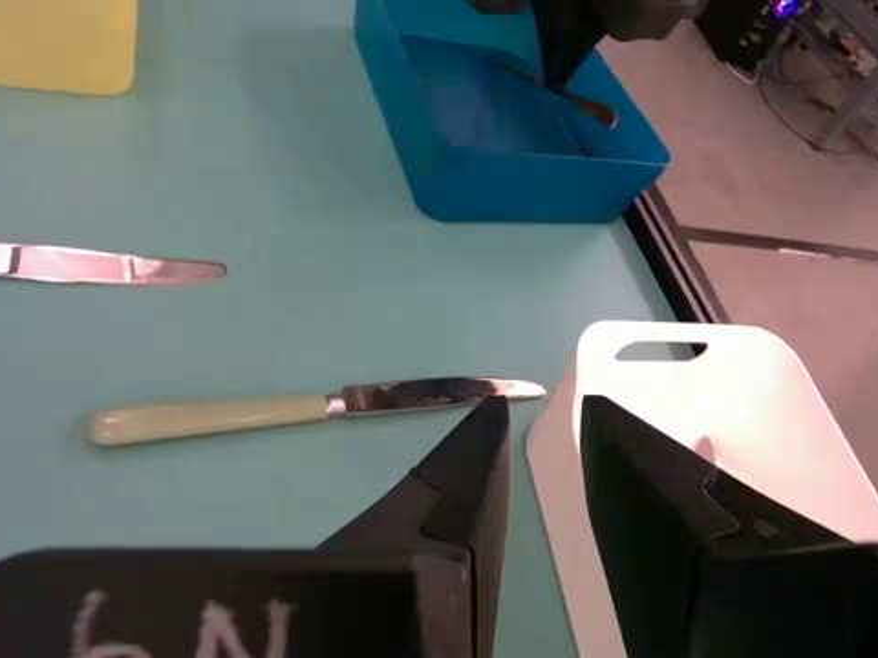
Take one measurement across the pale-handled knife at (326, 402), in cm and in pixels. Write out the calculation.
Physical size ≈ 21.0 cm
Edges: (88, 430), (526, 380)
Size in the image = sqrt((526 - 88)^2 + (430 - 380)^2) = 441 px
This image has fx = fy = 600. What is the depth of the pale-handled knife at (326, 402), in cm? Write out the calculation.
Distance from the camera = focal length * physical size / size in the image = 600 * 21.0 / 441 = 28.6 cm
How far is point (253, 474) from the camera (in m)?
0.261
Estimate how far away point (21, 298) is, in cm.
26.8
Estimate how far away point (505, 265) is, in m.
0.399
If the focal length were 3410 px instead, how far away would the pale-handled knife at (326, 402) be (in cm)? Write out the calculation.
Distance from the camera = focal length * physical size / size in the image = 3410 * 21.0 / 441 = 162.4 cm
